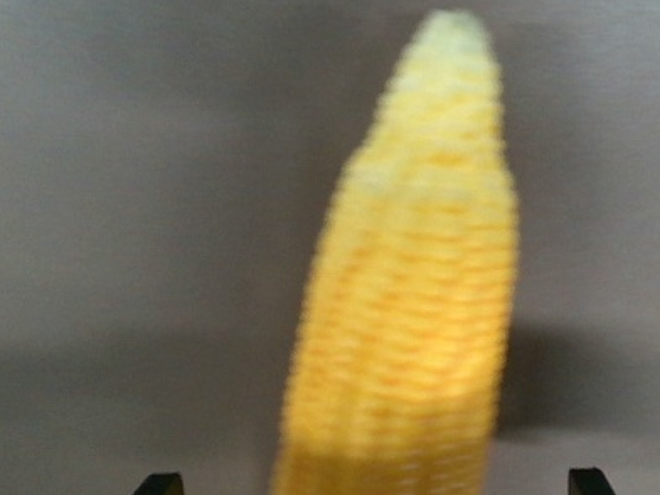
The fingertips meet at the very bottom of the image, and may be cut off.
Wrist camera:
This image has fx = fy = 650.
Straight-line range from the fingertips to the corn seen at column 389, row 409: 0.05 meters.
